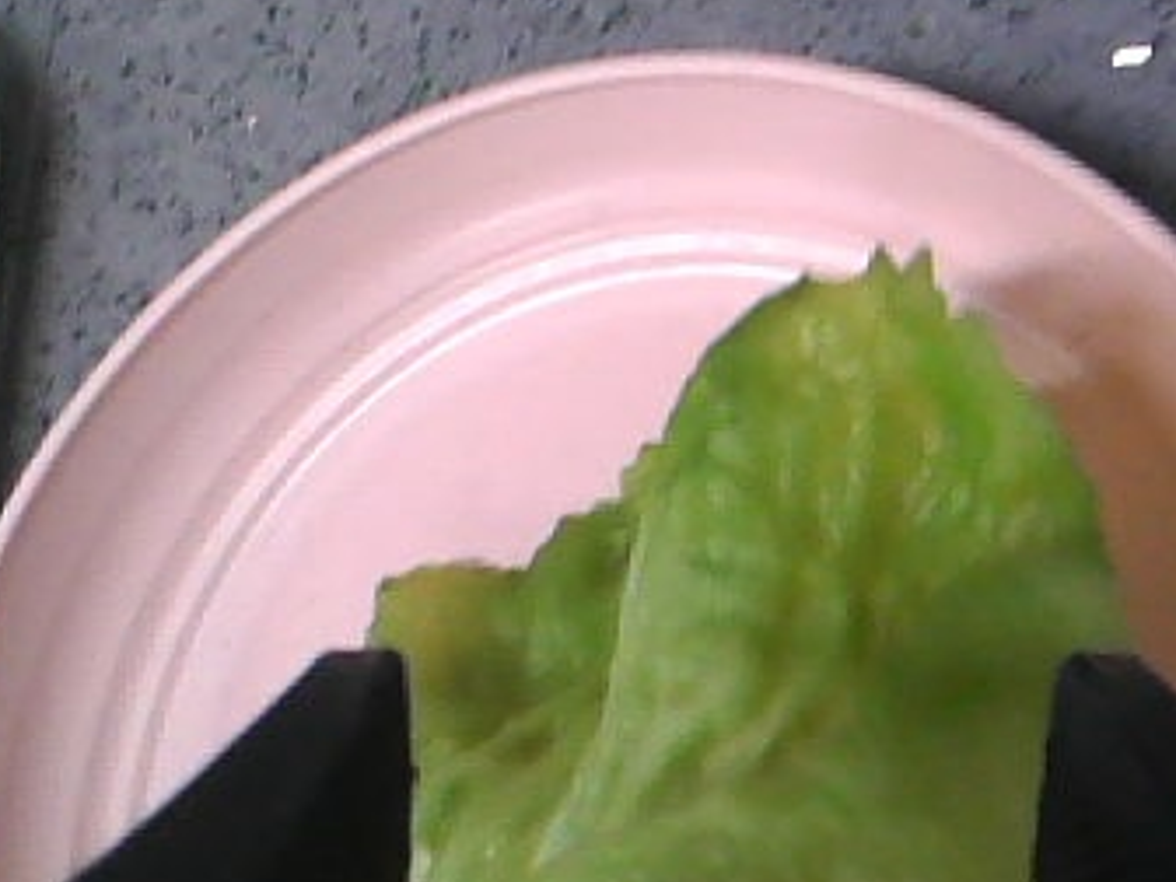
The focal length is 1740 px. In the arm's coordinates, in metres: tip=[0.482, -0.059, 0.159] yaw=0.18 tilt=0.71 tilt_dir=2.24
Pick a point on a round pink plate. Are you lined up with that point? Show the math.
Round pink plate: pixel (428, 351)
Where the gripper would land if it went straight down: (883, 789)
Offset right in the picture: about -0.081 m
Offset up in the picture: about 0.058 m
Picture right, in the arm's axes = (cos(yaw), sin(yaw)) = (cos(0.18), sin(0.18)) = (0.984, 0.179)
Picture up, in the arm's axes = (-sin(yaw), cos(yaw)) = (-0.179, 0.984)
Move = offset right * picture right + offset up * picture up = -0.081 * (0.984, 0.179) + 0.058 * (-0.179, 0.984) = (-0.090, 0.043) m
New position = tip + move = (0.482, -0.059) + (-0.090, 0.043) = (0.392, -0.016) m
Length of the move = sqrt((-0.090)^2 + 0.043^2) = 0.100 m
Lined up (within 0.02 m)? 0.100 >= 0.02, so no
